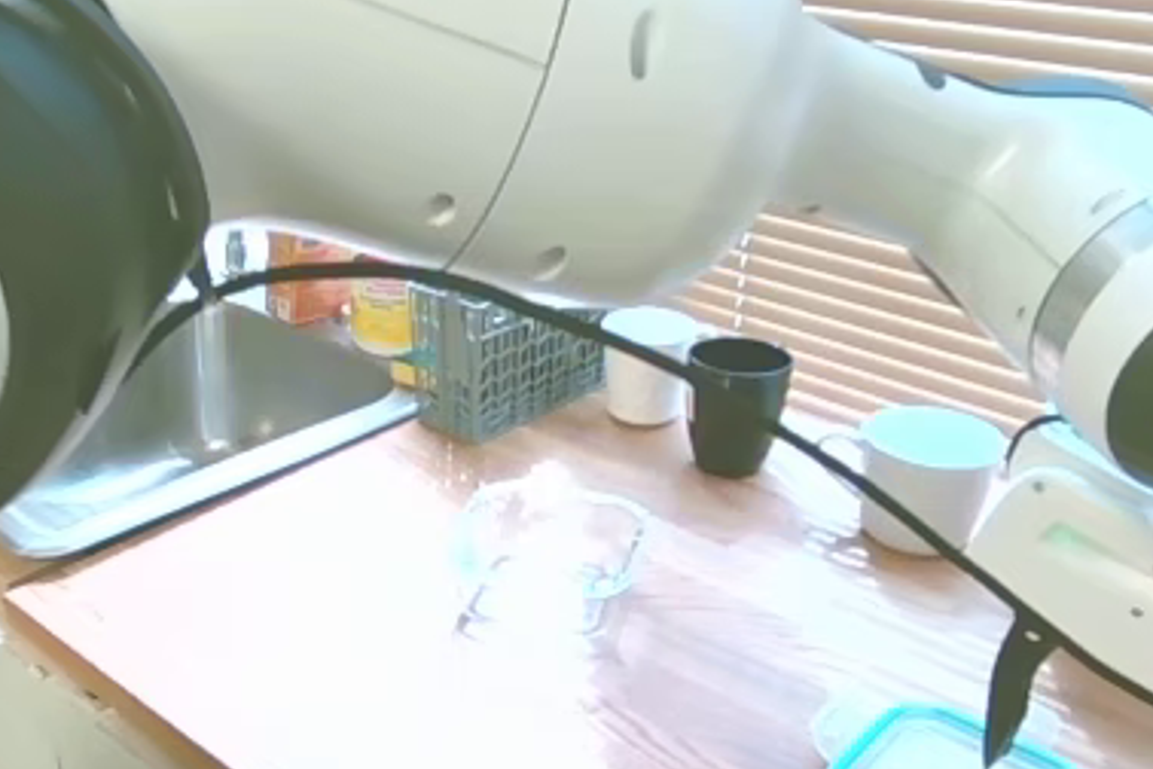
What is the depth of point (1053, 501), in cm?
51.3
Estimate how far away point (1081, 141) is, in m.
0.41
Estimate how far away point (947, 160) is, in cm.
42.3
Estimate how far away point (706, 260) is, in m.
0.30
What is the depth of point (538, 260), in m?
0.28
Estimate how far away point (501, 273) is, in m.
0.28
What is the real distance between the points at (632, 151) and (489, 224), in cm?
3.5
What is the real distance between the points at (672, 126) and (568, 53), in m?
0.03
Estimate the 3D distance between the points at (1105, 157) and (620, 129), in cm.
22.8
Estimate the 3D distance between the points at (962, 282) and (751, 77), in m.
0.21
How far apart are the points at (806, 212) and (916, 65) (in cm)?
5.9
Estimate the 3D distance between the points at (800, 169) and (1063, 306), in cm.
9.6
